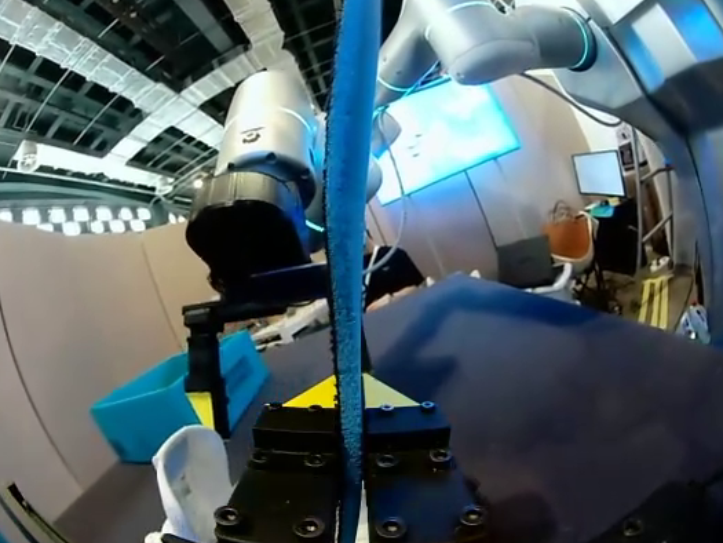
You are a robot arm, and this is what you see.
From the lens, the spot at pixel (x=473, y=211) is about 204.0 cm away.
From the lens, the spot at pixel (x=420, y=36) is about 32.2 cm away.
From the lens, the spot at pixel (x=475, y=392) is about 32.5 cm away.
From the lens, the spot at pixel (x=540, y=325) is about 39.3 cm away.
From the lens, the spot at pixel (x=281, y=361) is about 80.2 cm away.
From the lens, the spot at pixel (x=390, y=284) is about 174.2 cm away.
